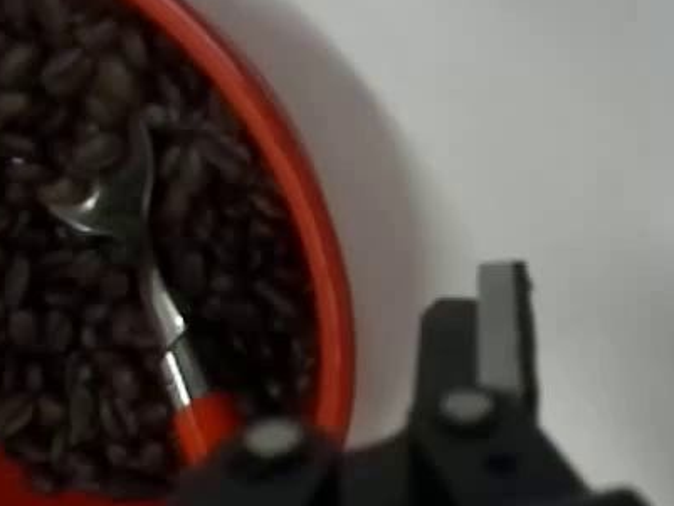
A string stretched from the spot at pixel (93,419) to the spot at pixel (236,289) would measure 2.3 in.
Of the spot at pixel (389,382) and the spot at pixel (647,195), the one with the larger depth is the spot at pixel (389,382).
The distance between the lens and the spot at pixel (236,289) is 10.5 in.
